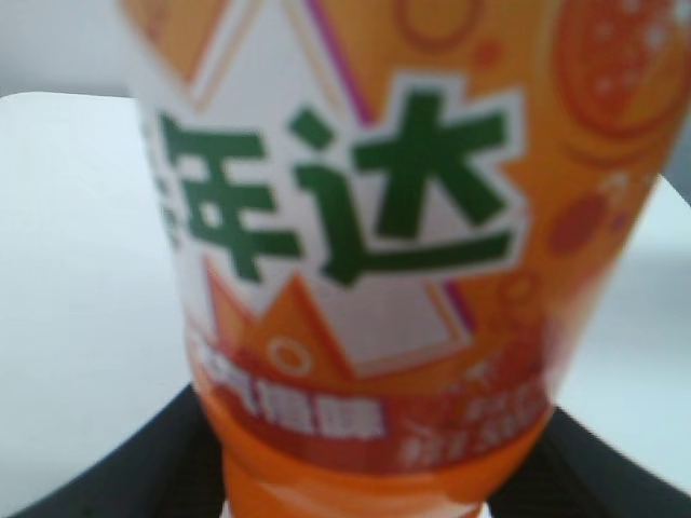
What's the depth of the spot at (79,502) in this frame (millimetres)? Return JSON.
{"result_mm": 69}
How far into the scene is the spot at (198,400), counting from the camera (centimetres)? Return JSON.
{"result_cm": 9.7}
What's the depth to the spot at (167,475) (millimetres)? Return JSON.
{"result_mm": 78}
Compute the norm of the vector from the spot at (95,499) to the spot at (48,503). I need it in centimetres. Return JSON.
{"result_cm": 0.6}
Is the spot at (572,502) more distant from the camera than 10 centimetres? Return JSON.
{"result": false}
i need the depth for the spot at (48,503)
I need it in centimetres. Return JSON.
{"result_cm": 7.0}
